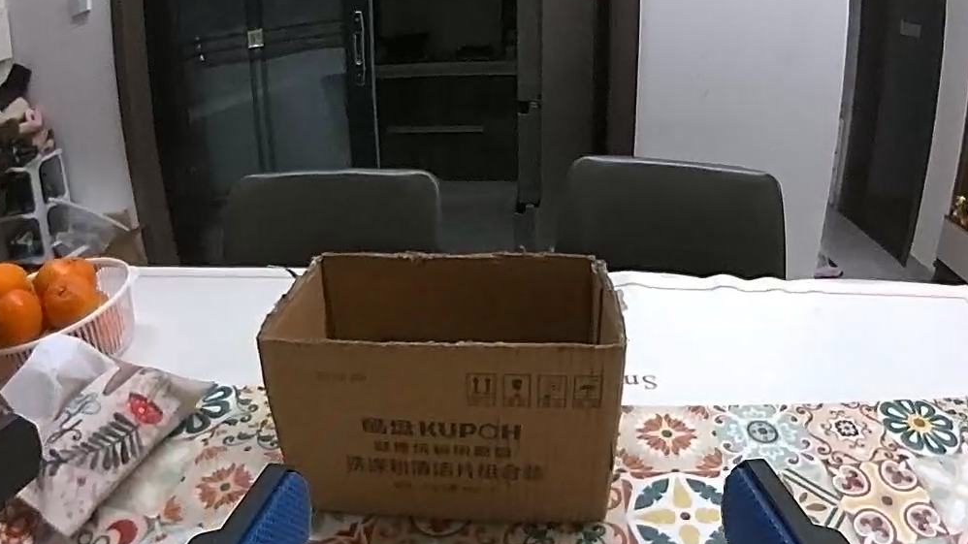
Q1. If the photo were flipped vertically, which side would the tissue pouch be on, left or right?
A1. left

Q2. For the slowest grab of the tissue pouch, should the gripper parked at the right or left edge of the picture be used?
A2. right

